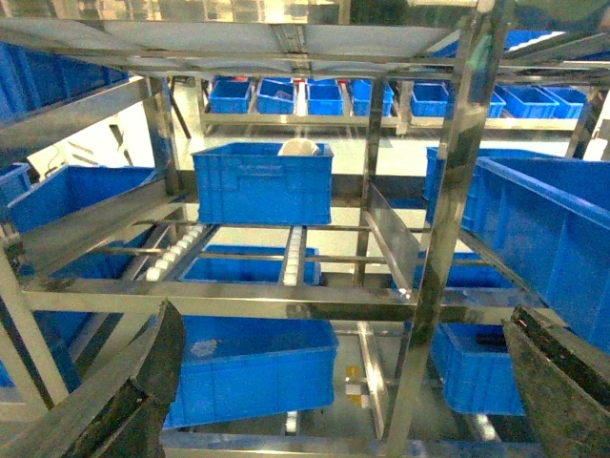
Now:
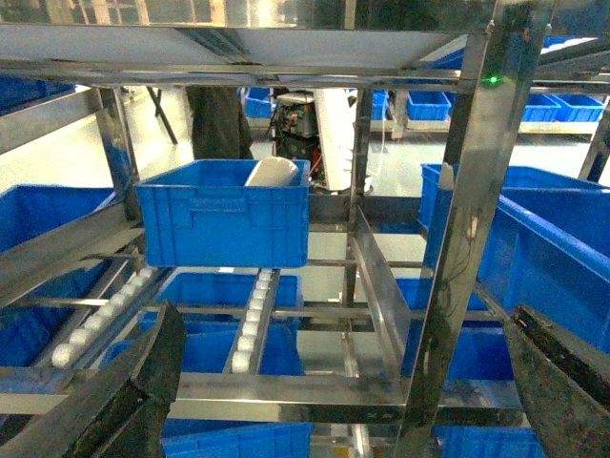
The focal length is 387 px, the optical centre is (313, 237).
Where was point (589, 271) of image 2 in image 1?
[552, 204]
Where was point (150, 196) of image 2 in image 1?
[203, 163]
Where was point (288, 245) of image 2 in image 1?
[316, 205]
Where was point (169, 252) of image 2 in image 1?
[217, 211]
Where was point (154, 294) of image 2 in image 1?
[205, 246]
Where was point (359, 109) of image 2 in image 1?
[372, 97]
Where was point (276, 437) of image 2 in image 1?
[306, 361]
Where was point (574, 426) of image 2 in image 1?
on the gripper
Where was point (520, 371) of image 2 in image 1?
on the gripper
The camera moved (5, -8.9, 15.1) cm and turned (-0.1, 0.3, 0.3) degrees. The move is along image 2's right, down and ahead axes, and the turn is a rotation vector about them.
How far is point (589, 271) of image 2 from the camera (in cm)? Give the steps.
Same point in image 1: (552, 204)
Lens distortion: small
With the camera's turn undone = (552, 204) rotated by (0.1, -0.3, -0.3) degrees = (549, 202)
Shift in y = 202 - 271 = -69 px
Pixels from centre = 202 - 237 = -35 px
Depth = (focal length * move down - pixels from centre * move ahead) / shift = (387 * (-8.9) - (-35) * 15.1) / (-69) = (-3444.3 - (-528.5)) / (-69) = -2915.8 / (-69) = 42.3 cm
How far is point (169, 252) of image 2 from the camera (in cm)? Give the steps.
Same point in image 1: (217, 211)
Lens distortion: small
With the camera's turn undone = (217, 211) rotated by (0.1, -0.3, -0.3) degrees = (215, 211)
Shift in x = 215 - 169 = 46 px
Pixels from centre = 215 - 313 = -98 px
Depth = (focal length * move right - pixels from centre * move ahead) / shift = (387 * 5 - (-98) * 15.1) / 46 = (1935 - (-1479.8)) / 46 = 3414.8 / 46 = 74.2 cm
